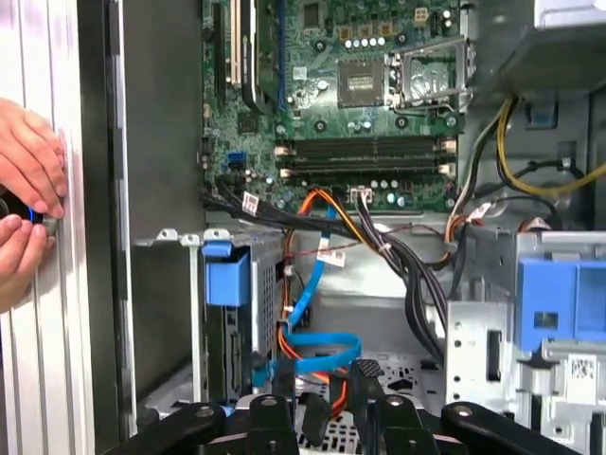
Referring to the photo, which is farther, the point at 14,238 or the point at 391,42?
the point at 14,238

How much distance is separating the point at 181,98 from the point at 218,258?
0.581 feet

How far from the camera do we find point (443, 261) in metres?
0.314

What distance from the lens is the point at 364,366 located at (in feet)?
0.506

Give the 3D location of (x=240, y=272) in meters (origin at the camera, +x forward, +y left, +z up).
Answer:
(0.236, 0.037, -0.026)

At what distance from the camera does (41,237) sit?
0.424 m

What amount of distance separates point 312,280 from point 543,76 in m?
0.225

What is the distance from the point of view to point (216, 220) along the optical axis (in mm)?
391

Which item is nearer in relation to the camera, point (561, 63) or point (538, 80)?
point (561, 63)

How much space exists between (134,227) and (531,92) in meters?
0.315

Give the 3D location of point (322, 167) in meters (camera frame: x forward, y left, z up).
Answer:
(0.351, -0.020, 0.060)

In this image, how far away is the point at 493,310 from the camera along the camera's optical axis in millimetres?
200

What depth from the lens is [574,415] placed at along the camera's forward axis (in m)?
0.197

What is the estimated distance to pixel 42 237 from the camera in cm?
42.5

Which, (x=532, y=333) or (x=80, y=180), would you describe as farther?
(x=80, y=180)

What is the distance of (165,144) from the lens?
0.994 ft

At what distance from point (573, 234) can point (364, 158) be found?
190 mm
